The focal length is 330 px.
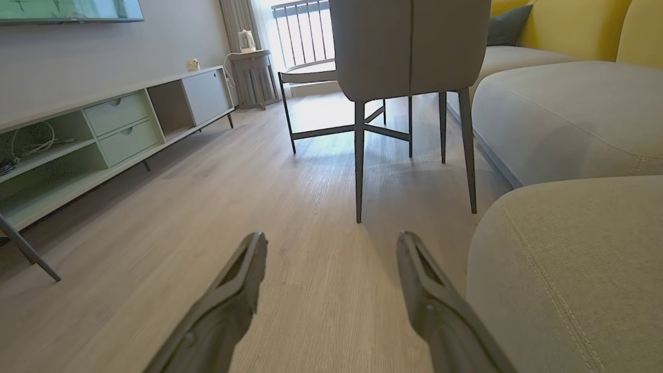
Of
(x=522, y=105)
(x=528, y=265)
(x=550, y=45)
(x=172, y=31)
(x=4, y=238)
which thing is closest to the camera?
(x=528, y=265)

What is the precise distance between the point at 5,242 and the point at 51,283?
65.5 cm

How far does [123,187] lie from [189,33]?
1.763m

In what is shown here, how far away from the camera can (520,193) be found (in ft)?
1.615

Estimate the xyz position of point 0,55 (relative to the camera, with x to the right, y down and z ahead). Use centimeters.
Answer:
(-157.8, -62.3, 146.2)

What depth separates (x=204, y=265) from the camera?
3.476 feet

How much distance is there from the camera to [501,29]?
7.096 feet

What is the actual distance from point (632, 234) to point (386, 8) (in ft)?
2.336

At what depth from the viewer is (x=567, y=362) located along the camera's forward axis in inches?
11.36

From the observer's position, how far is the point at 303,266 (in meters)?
0.973

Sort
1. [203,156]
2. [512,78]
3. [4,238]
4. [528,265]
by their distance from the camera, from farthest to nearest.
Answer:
[203,156] > [4,238] > [512,78] > [528,265]

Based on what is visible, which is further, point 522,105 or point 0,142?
point 0,142

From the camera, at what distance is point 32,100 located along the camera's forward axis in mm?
1592

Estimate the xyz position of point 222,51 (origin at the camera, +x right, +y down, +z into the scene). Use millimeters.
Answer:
(-1202, -1486, 3565)

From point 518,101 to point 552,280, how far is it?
34.27 inches

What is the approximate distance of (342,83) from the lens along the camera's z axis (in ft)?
3.279

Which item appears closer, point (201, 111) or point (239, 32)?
point (201, 111)

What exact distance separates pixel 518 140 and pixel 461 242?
37.4cm

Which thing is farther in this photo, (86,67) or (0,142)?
(86,67)

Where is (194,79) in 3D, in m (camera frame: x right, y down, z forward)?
(-0.990, -0.775, 2.338)

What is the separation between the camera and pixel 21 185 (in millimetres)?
1510

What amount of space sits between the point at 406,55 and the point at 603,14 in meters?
1.291

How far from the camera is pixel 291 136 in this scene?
1.921 m
